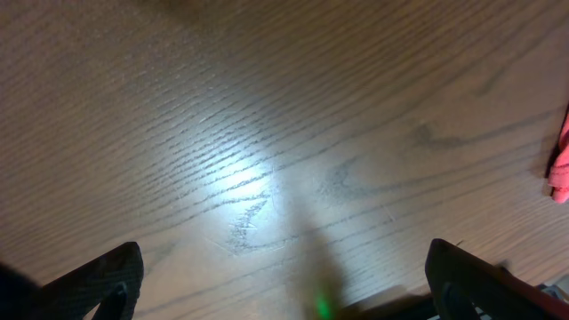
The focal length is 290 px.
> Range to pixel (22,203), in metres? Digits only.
0.200
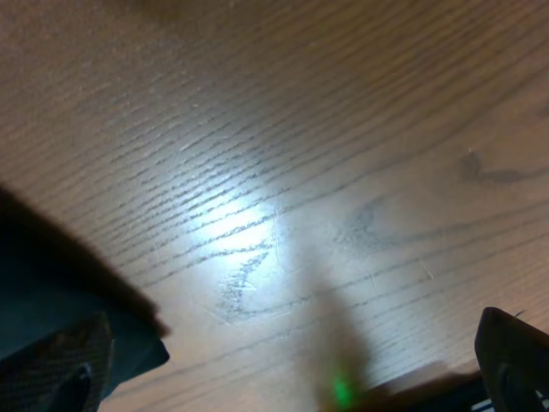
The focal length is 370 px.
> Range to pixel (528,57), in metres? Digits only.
0.184
